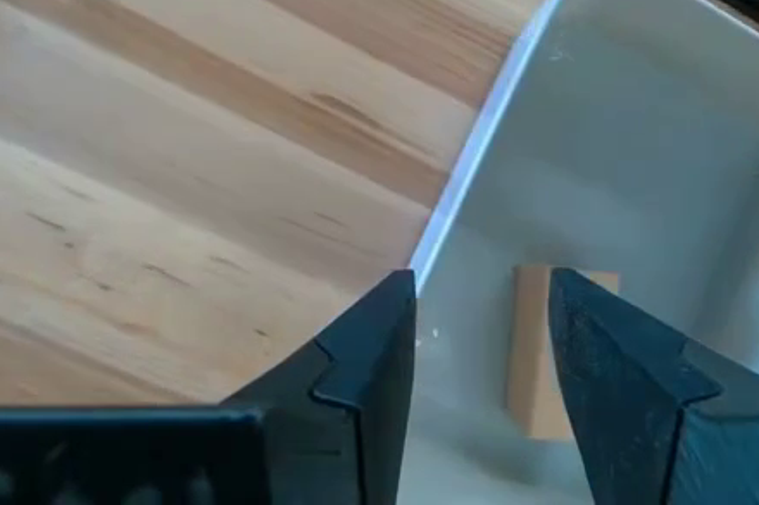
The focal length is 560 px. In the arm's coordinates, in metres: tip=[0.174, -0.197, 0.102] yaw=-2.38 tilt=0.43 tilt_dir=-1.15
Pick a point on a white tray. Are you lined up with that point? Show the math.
White tray: at (701, 143)
Where the gripper would land: (417, 256)
Error right in the image: about 0.125 m
Error up in the image: about 0.049 m
Image right, in the arm's axes = (cos(yaw), sin(yaw)) = (cos(-2.38), sin(-2.38)) = (-0.724, -0.690)
Image up, in the arm's axes = (-sin(yaw), cos(yaw)) = (0.690, -0.724)
Move = error right * image right + error up * image up = 0.125 * (-0.724, -0.690) + 0.049 * (0.690, -0.724) = (-0.057, -0.122) m
New position = tip + move = (0.174, -0.197) + (-0.057, -0.122) = (0.117, -0.319) m
Distance to move = sqrt((-0.057)^2 + (-0.122)^2) = 0.135 m
Lined up (within 0.02 m)? 0.135 >= 0.02, so no
